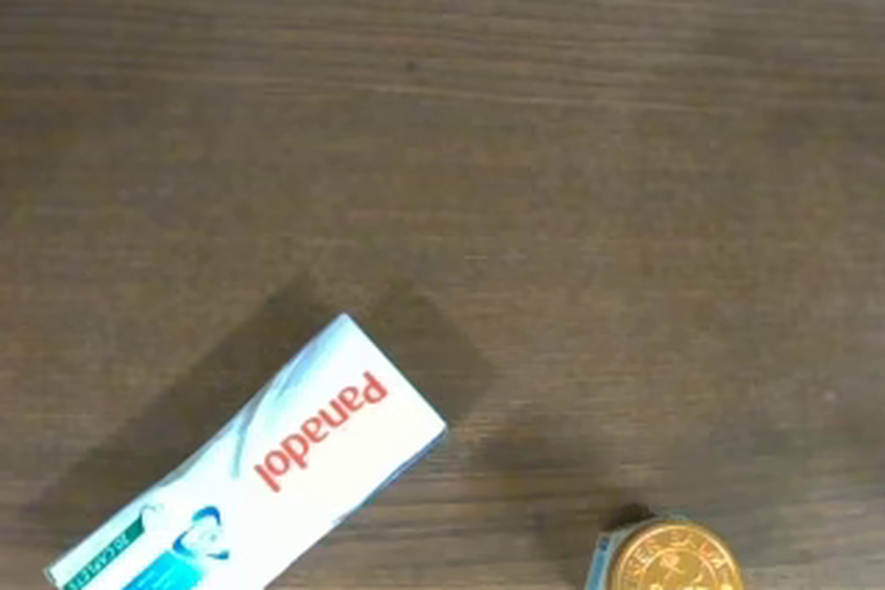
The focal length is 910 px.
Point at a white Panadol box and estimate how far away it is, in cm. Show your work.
Position in the image: (171, 571)
Opposite edges: (201, 451), (294, 558)
Size in the image = √((294 − 201)² + (558 − 451)²) = 142 px
True size ≈ 4.4 cm
Depth = focal length × true size / size in the image = 910 × 4.4 / 142 = 28.2 cm
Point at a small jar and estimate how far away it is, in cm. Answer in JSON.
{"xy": [663, 580], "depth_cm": 26.2}
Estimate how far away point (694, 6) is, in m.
0.35
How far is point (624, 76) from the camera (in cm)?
34.5
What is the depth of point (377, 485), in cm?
28.7
